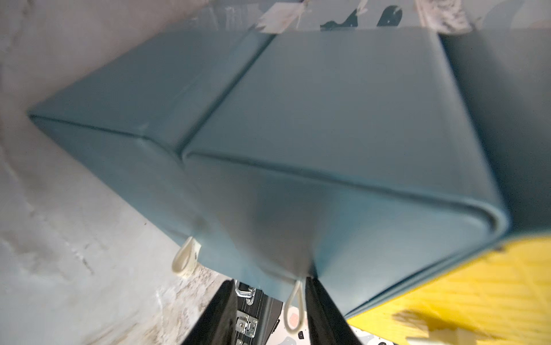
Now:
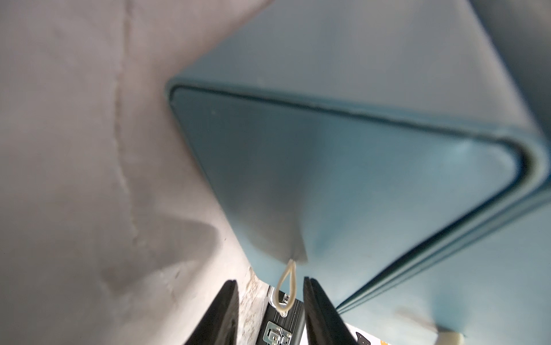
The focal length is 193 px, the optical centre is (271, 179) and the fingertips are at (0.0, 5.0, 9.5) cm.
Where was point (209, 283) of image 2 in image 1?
[132, 259]
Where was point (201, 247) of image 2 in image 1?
[113, 227]
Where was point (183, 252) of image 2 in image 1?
[91, 229]
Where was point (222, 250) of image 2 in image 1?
[143, 232]
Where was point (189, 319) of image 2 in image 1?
[111, 285]
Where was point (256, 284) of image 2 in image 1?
[207, 271]
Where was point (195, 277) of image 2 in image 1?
[111, 251]
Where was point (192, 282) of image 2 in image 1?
[108, 255]
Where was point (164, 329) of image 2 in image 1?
[78, 287]
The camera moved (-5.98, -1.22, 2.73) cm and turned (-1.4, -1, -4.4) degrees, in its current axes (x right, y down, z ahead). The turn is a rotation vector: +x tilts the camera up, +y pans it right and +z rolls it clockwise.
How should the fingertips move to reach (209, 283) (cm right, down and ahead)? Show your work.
Same point in image 1: (132, 259)
Lens distortion: small
With the camera's turn undone = (132, 259) rotated by (1.4, 1, 4.4) degrees = (133, 242)
Shift in x = 133 - 209 = -76 px
Pixels from centre = 133 - 271 = -138 px
Depth = (focal length × move right - pixels from centre × move ahead) / shift = (193 × (-5.98) - (-138) × 2.73) / (-76) = (-1154.14 - (-376.74)) / (-76) = -777.4 / (-76) = 10.2 cm
Right of the camera ≈ -3.3 cm
Down from the camera ≈ 5.1 cm
Offset = (right, down, depth) - fingertips = (-3.3, 5.1, 10.2) - (0.0, 5.0, 9.5) = (-3.3, 0.1, 0.7) cm
Would the fingertips close on that exact spot? maybe
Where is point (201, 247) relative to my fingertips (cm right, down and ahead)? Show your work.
Same point in image 1: (113, 227)
Lens distortion: small
With the camera's turn undone = (113, 227) rotated by (1.4, 1, 4.4) degrees = (116, 210)
Shift in x = 116 - 201 = -85 px
Pixels from centre = 116 - 271 = -155 px
Depth = (focal length × move right - pixels from centre × move ahead) / shift = (193 × (-5.98) - (-155) × 2.73) / (-85) = (-1154.14 - (-423.15)) / (-85) = -730.99 / (-85) = 8.6 cm
Right of the camera ≈ -3.1 cm
Down from the camera ≈ 2.8 cm
Offset = (right, down, depth) - fingertips = (-3.1, 2.8, 8.6) - (0.0, 5.0, 9.5) = (-3.1, -2.2, -0.9) cm
Would the fingertips close on that exact spot? no
